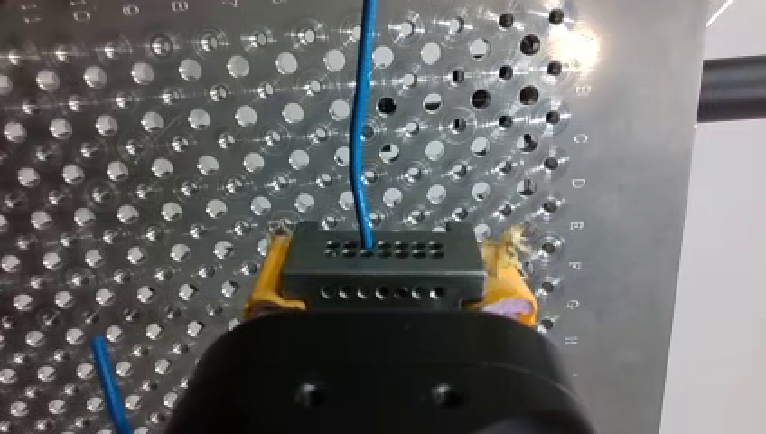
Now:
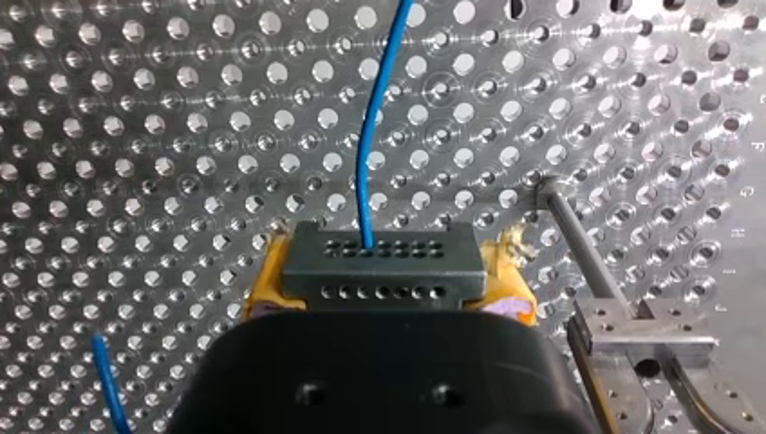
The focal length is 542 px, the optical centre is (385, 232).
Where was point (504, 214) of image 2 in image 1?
hidden
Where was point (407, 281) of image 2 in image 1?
moved
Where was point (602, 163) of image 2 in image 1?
hidden
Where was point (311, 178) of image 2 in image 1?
[171, 306]
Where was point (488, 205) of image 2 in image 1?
hidden
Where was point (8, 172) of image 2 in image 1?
out of view
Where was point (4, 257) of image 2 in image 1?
out of view
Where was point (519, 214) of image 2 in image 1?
hidden
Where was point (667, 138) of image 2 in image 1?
hidden
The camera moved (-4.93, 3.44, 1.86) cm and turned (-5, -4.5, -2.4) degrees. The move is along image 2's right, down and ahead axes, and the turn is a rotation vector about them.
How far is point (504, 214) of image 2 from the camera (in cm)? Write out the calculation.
Same point in image 1: hidden, so can't triangulate
Depth by eye ≈ 25.6 cm
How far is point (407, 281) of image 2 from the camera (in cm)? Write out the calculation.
Same point in image 1: it moved, so can't triangulate
Depth by eye ≈ 12.1 cm
